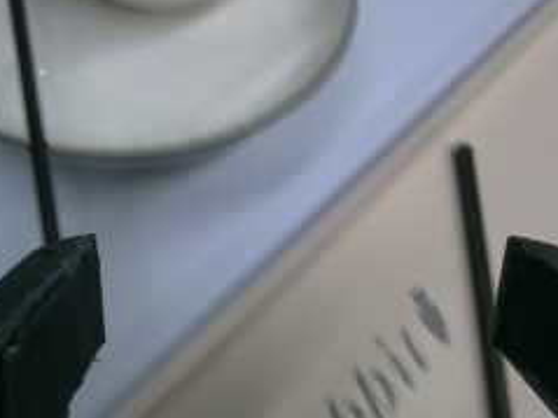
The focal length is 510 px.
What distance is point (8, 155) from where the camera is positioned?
18.1cm

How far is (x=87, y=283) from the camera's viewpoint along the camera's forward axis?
0.087m

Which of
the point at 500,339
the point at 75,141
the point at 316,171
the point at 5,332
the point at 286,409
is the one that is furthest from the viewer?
the point at 316,171

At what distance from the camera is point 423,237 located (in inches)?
7.63

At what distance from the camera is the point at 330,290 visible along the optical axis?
0.177 metres

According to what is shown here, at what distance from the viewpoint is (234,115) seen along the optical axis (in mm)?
191

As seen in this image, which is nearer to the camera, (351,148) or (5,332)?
(5,332)

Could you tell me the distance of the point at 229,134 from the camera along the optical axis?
0.551 feet

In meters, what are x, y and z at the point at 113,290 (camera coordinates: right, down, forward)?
(-0.055, 0.027, 0.166)

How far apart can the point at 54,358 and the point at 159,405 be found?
0.080 m

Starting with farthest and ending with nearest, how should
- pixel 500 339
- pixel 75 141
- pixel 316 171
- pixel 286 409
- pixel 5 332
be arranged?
pixel 316 171, pixel 75 141, pixel 286 409, pixel 500 339, pixel 5 332

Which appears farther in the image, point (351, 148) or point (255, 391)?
point (351, 148)

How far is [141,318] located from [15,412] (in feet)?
0.329

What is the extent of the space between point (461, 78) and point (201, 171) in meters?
0.130

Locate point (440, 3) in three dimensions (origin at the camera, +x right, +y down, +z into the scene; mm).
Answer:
(81, -104, 265)

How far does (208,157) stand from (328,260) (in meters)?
0.060

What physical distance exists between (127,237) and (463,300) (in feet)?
0.400

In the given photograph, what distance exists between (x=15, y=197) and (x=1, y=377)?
12.9 cm

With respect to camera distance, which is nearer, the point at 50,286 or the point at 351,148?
the point at 50,286

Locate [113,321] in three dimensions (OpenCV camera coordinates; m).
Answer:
(-0.054, 0.036, 0.161)

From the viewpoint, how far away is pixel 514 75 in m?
0.244

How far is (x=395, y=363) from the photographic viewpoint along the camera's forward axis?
0.554ft

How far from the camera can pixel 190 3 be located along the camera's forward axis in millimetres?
215
